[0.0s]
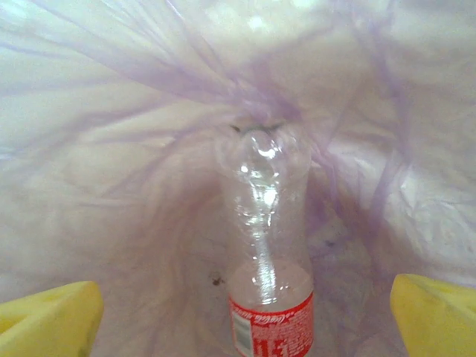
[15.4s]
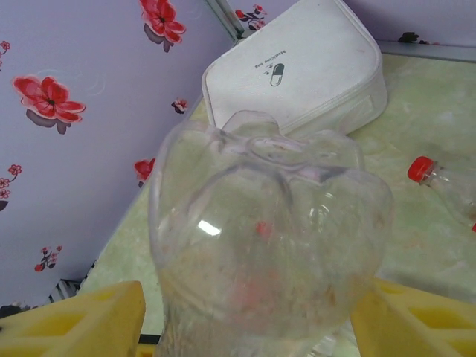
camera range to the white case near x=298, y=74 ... 413 millimeters
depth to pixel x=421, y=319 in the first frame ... 77 millimeters
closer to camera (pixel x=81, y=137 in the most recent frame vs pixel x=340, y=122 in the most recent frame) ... pixel x=340, y=122 in the most recent frame
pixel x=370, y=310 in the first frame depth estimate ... 318 millimeters
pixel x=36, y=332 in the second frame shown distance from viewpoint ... 63 millimeters
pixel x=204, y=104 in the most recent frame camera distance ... 643 millimeters
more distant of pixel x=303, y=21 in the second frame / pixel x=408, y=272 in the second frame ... pixel x=303, y=21 in the second frame
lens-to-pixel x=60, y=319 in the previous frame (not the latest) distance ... 69 millimeters
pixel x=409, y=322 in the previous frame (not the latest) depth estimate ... 82 millimeters
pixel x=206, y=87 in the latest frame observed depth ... 511 millimeters
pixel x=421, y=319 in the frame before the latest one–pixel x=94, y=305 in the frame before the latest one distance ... 91 millimeters
